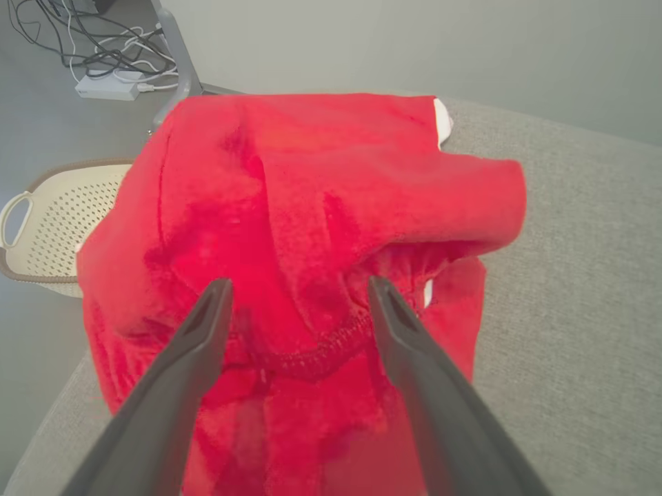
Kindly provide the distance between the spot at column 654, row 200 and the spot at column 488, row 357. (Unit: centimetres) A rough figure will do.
18 cm
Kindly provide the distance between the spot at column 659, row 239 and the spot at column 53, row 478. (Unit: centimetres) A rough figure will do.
39 cm
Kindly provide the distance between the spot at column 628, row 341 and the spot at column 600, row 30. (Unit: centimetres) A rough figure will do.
43 cm
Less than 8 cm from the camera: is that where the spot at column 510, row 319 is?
no
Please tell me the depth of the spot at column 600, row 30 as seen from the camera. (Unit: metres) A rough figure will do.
0.43 m
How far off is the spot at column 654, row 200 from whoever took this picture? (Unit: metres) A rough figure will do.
0.25 m
